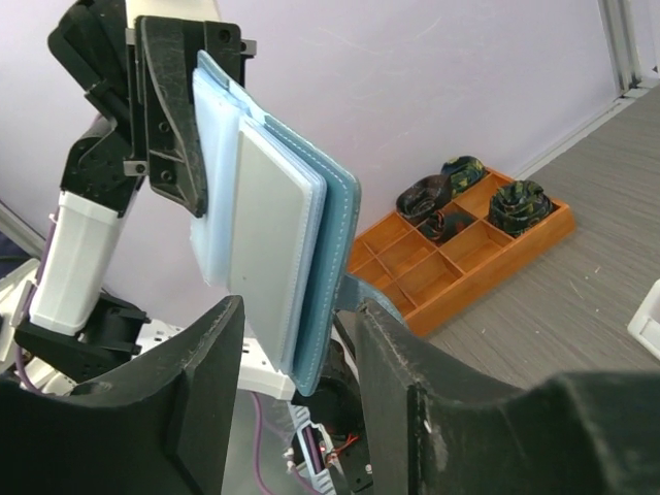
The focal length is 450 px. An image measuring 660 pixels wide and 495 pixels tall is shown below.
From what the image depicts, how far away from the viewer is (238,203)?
0.195 metres

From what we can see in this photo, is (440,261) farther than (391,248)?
No

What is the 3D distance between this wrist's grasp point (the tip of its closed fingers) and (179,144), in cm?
13.6

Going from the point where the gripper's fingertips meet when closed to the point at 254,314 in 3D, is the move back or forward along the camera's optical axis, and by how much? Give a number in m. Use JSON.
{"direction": "forward", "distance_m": 0.050}

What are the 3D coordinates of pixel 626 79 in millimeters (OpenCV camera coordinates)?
(564, -319, 879)

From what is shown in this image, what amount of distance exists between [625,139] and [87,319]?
828mm

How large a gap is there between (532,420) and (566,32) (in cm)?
95.7

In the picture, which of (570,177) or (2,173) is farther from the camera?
(570,177)

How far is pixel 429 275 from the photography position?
28.64 inches

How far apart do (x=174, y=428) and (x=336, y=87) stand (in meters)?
0.726

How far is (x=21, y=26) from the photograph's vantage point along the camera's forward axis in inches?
22.17

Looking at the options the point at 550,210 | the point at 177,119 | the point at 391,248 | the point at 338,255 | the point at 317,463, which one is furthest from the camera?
the point at 391,248

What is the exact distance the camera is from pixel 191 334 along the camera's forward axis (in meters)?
0.105

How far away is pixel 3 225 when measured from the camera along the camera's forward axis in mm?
640

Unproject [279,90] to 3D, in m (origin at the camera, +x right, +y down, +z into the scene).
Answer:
(-0.080, -0.250, 0.707)

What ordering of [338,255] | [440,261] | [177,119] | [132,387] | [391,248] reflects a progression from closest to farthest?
[132,387]
[338,255]
[177,119]
[440,261]
[391,248]

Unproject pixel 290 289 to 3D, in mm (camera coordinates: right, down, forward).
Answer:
(-15, 15, 163)

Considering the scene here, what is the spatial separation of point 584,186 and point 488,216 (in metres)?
0.163

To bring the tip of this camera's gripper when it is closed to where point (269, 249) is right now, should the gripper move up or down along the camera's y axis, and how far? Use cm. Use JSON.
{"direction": "up", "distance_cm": 1.9}

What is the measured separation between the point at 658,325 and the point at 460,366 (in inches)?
19.33

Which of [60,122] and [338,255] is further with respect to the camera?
[60,122]

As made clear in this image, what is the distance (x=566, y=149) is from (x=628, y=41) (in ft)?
0.761

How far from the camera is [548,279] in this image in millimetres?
630

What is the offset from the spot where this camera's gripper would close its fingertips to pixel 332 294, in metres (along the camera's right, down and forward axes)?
(0.012, -0.003, 0.008)

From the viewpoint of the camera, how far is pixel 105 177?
356mm

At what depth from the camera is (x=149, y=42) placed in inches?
9.37

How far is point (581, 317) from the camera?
0.567 meters
